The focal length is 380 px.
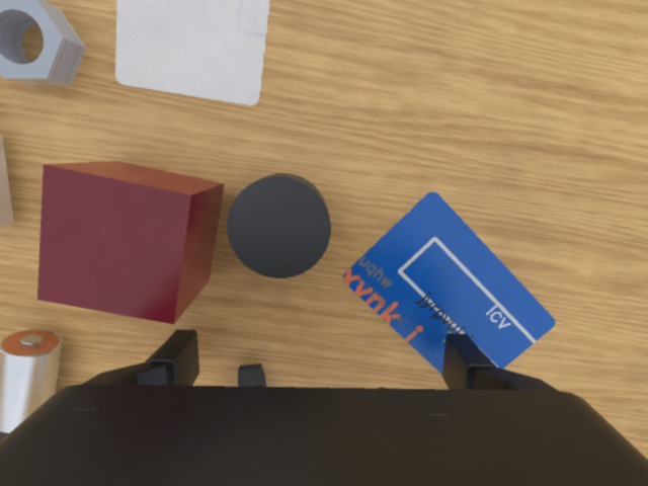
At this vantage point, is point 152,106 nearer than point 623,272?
Yes

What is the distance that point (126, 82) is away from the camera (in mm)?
142

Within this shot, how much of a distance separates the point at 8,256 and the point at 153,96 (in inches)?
3.61

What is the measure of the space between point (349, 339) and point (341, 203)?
0.06m

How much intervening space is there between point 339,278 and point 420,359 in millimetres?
55

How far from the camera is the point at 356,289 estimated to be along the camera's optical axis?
0.538 feet

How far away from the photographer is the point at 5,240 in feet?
0.51

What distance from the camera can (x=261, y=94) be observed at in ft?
0.48

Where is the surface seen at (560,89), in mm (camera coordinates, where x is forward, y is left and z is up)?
(148, -93, 60)

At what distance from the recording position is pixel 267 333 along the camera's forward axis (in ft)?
0.55

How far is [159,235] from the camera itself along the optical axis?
0.11m

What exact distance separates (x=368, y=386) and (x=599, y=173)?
0.14 meters

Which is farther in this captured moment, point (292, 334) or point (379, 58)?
point (292, 334)

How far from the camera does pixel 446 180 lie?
0.15 meters

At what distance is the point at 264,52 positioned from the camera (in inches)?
5.58

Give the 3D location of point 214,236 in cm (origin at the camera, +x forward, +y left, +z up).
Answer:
(15.4, 4.5, 0.3)

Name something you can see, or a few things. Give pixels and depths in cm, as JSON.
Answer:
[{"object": "card", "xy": [447, 288], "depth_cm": 16.5}, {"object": "nut", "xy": [56, 50], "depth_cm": 12.7}, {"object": "cap", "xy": [279, 226], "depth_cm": 13.5}, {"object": "cube", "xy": [126, 238], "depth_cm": 11.4}, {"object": "battery", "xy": [26, 374], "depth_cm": 14.9}]
